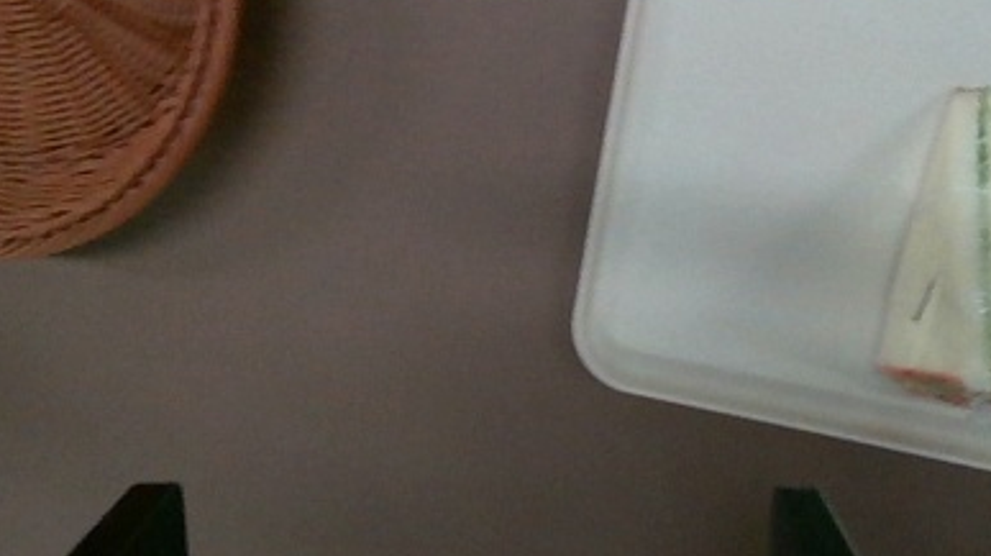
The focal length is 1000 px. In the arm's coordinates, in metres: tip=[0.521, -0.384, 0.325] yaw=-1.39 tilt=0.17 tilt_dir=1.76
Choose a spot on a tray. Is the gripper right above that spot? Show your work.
Tray: at (810, 39)
Where the gripper would land: (646, 177)
Gap right in the picture ≈ 0.075 m
Gap up in the picture ≈ 0.066 m
Picture right, in the arm's axes = (cos(yaw), sin(yaw)) = (cos(-1.39), sin(-1.39)) = (0.180, -0.984)
Picture up, in the arm's axes = (-sin(yaw), cos(yaw)) = (0.984, 0.180)
Move = gap right · picture right + gap up · picture up = 0.075 · (0.180, -0.984) + 0.066 · (0.984, 0.180) = (0.078, -0.062) m
Target = tip + move = (0.521, -0.384) + (0.078, -0.062) = (0.599, -0.446) m
Length of the move = √(0.078² + (-0.062)²) = 0.100 m
Lined up (within 0.02 m)? 0.100 ≥ 0.02, so no
